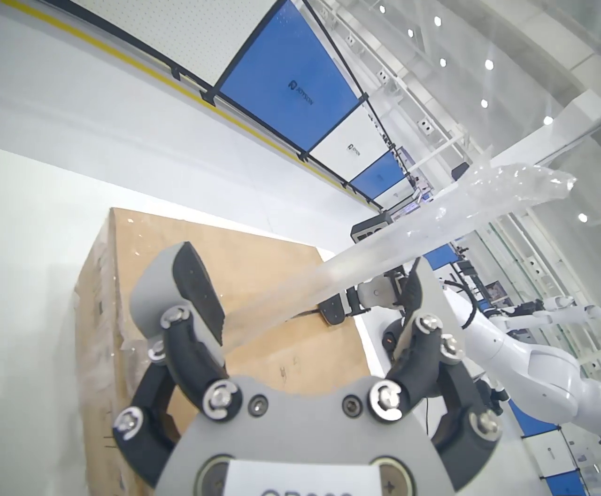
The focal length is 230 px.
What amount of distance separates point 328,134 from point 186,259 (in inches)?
123.60

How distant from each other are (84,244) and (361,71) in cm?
612.4

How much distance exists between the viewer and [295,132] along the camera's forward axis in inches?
105.42

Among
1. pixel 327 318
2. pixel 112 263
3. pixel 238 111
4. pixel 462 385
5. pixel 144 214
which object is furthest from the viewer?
pixel 238 111

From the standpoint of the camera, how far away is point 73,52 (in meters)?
1.210

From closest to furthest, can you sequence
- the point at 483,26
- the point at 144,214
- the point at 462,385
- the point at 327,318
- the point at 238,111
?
1. the point at 462,385
2. the point at 144,214
3. the point at 327,318
4. the point at 238,111
5. the point at 483,26

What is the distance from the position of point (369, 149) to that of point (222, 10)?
2379mm

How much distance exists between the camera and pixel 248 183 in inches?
73.42

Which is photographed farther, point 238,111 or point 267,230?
point 238,111

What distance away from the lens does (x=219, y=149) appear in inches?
71.00

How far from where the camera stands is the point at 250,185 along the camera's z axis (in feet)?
6.162

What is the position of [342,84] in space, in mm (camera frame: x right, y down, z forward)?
(390, -1737, 2326)

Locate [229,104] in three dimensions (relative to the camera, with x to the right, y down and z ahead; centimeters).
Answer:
(-75.1, -142.7, 217.2)

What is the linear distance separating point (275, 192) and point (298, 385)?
6.647ft

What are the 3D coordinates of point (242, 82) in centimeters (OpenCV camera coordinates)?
(-58.9, -154.1, 203.0)

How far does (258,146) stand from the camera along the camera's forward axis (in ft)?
7.622

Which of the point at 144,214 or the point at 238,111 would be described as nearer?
the point at 144,214

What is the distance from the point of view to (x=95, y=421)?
16.3 centimetres

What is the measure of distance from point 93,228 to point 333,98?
2750 mm

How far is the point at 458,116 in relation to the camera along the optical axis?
16.576 ft

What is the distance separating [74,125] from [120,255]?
145.0 centimetres

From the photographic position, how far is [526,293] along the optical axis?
4.746m

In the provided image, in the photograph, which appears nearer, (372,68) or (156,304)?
(156,304)
